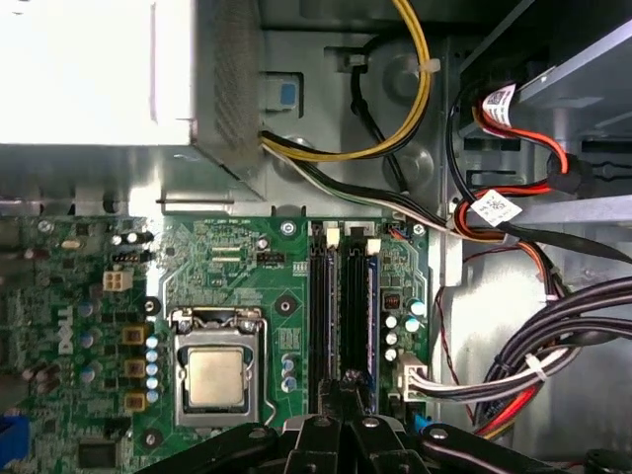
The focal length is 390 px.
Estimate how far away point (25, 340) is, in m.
0.214
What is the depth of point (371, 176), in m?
0.229
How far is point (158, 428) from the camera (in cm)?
21.8
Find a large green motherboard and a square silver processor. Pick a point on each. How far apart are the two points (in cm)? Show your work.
Large green motherboard: at (165, 331), depth ~ 21.5 cm
Square silver processor: at (213, 367), depth ~ 21.3 cm
Offset across the image ~ 3.4 cm
Depth offset = 21.5 - 21.3 = 0.2 cm
Total distance = sqrt(offset across the image**2 + depth offset**2) = sqrt(3.4**2 + 0.2**2) = 3.4 cm
